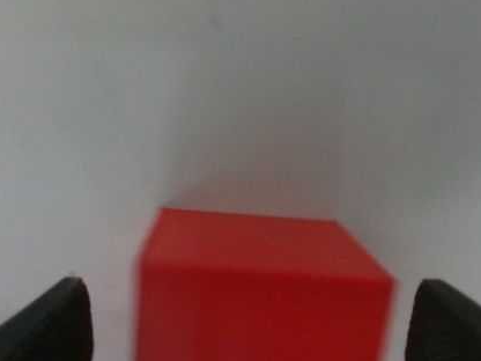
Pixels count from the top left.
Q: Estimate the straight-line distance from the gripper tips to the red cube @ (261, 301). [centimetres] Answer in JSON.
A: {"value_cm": 0.7}
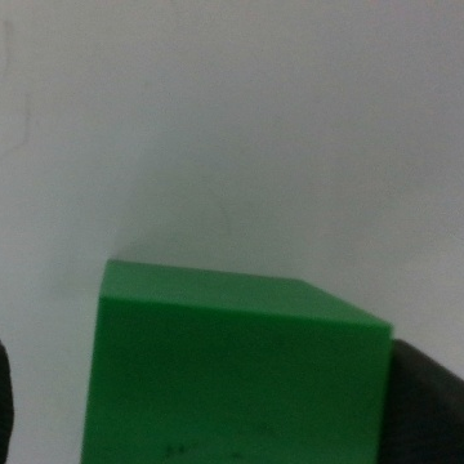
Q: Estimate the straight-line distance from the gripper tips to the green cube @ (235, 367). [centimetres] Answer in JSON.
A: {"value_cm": 2.0}
